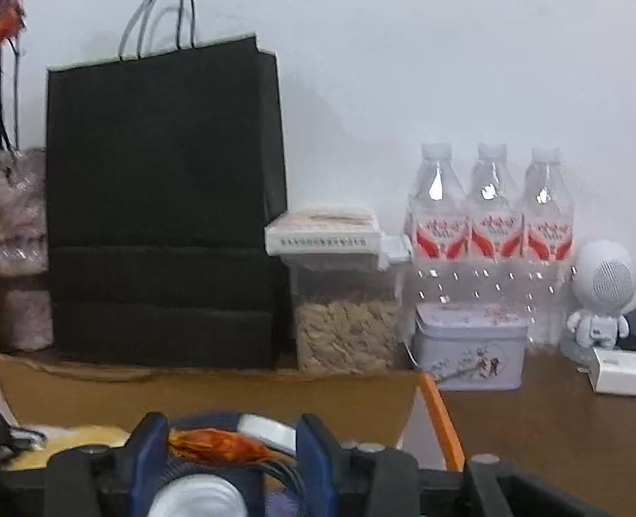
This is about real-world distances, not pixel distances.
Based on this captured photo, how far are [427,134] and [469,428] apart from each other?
320 millimetres

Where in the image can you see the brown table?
(589, 475)

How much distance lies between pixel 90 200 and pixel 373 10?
377mm

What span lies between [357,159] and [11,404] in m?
0.429

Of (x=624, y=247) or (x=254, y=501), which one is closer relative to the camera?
(x=254, y=501)

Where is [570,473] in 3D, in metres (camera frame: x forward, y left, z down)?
(0.321, -0.185, 0.146)

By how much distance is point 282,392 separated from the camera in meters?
0.330

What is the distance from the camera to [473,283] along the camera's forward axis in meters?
0.538

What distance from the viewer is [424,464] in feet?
0.903

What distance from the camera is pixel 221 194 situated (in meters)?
0.485

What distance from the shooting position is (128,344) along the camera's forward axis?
1.712ft

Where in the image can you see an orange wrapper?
(216,444)

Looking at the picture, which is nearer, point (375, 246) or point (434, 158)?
point (375, 246)

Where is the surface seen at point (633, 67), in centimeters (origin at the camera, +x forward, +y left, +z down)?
(52.0, -38.8, -23.2)

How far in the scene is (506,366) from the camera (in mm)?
464

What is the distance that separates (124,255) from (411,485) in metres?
0.482

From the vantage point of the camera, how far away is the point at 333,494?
0.088 meters

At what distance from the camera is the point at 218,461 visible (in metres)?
0.214
